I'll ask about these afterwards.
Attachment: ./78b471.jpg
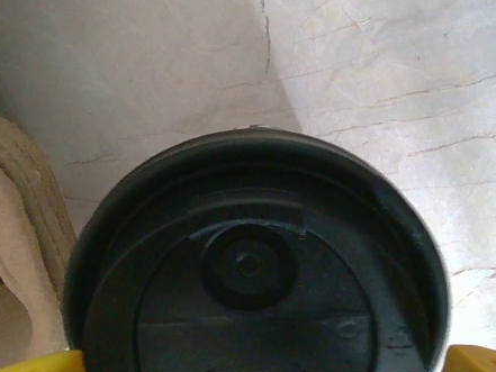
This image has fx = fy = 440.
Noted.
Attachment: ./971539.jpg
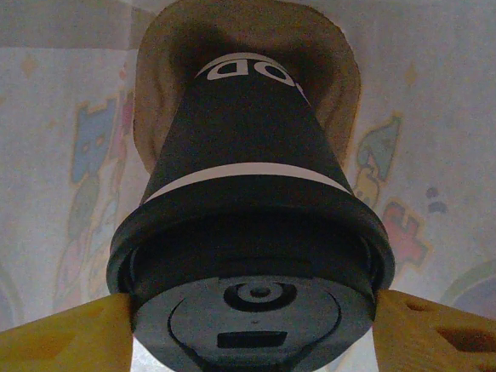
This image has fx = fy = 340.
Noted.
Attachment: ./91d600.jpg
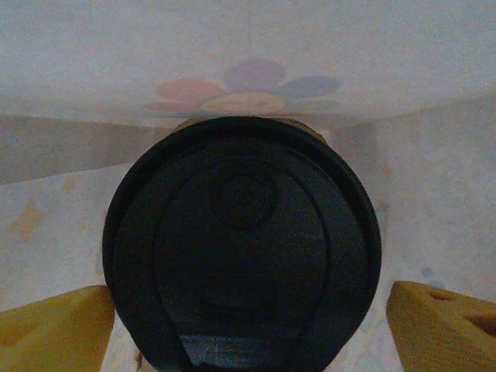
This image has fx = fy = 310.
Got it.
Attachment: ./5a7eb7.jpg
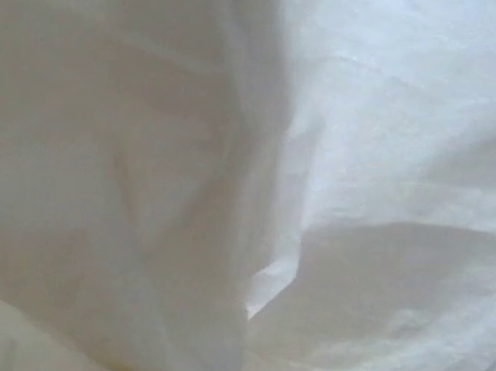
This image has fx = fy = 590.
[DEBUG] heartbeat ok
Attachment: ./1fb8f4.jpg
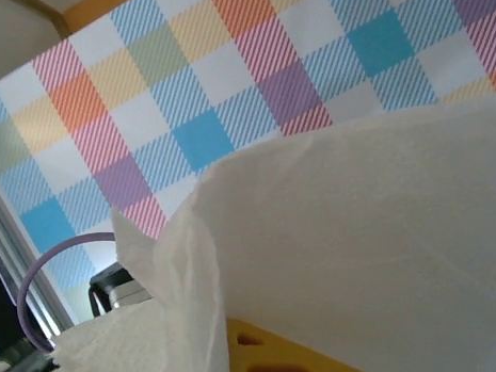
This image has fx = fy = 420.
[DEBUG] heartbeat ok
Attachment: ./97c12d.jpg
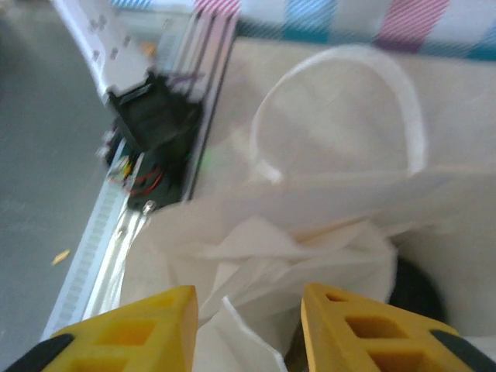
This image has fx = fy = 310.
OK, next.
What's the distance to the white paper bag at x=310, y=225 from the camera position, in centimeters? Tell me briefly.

Around 17.7 cm.

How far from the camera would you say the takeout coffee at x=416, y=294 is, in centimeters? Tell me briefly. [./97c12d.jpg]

The depth is 24.2 cm.

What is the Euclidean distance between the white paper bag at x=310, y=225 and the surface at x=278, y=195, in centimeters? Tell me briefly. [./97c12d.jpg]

Estimated: 3.8 cm.

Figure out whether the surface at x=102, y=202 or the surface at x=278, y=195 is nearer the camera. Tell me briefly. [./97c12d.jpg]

Pretty sure it's the surface at x=278, y=195.

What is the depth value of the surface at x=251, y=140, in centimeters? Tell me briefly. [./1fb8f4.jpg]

Roughly 75.3 cm from the viewpoint.

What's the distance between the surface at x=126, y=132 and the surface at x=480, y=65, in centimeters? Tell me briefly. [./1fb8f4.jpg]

~61.8 cm

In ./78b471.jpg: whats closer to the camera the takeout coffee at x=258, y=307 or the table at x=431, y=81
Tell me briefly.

The takeout coffee is the nearer one.

